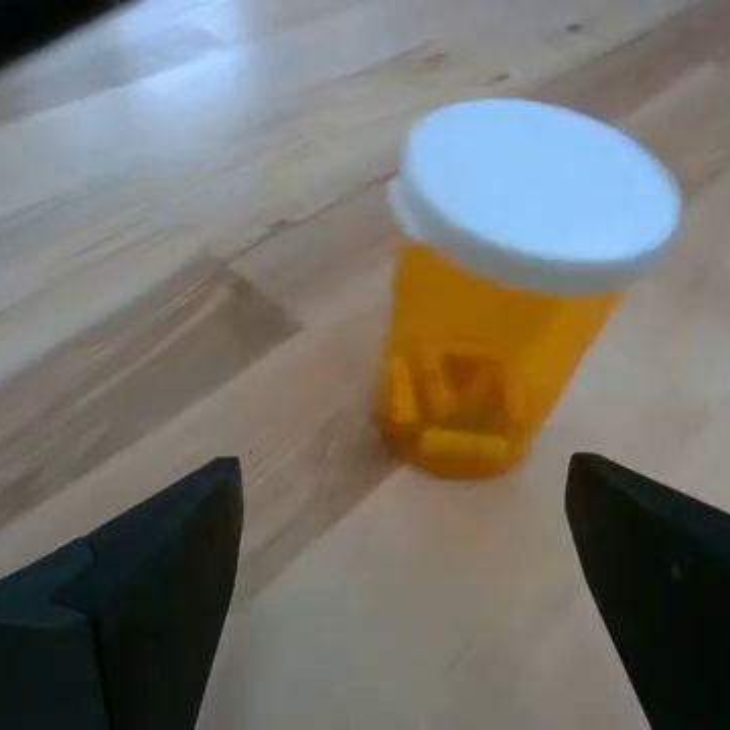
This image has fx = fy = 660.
Move the jaws to point at the orange pill bottle at (x=509, y=286): how far each way in centimetres? No need to be exact.
=> Right: 1 centimetre, up: 3 centimetres
